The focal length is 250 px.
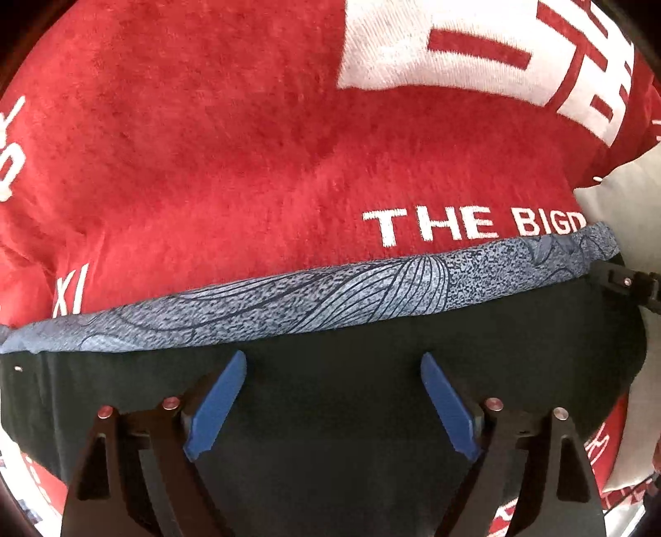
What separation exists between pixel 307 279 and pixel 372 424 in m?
0.072

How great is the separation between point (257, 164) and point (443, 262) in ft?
0.401

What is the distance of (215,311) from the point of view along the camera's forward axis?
11.0 cm

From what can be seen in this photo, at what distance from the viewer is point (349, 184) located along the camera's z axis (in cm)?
14.6

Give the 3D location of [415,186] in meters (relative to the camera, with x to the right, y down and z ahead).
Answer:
(0.051, -0.059, 0.146)

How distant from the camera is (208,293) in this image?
0.109 m

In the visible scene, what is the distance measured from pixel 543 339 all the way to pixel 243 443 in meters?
0.176

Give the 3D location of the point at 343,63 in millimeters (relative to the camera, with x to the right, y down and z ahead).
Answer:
(5, -103, 88)

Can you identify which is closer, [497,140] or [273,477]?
[273,477]

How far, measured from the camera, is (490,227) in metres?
0.140

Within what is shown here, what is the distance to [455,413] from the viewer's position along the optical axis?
0.071m

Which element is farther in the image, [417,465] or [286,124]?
[286,124]

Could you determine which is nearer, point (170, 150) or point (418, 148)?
point (170, 150)

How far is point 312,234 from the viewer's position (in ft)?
0.453

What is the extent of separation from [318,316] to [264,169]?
0.323ft

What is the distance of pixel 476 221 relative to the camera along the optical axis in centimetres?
14.0

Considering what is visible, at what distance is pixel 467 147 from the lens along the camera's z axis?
0.471ft

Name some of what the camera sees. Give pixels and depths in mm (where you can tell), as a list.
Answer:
- speckled blue printed band [331,298]
- pants [343,413]: 104 mm
- fuzzy red blanket [227,145]: 124 mm
